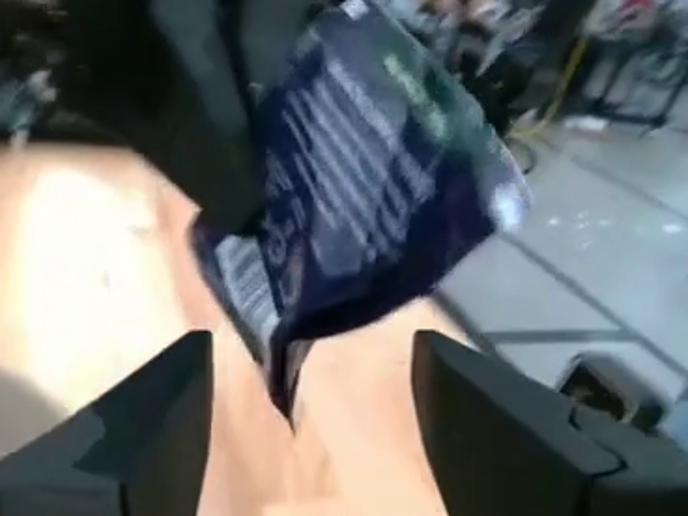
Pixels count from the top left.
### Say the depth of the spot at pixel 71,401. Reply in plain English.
About 288 mm from the camera.

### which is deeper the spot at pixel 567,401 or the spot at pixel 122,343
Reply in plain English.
The spot at pixel 122,343 is the farther one.

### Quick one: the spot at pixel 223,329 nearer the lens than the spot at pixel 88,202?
yes

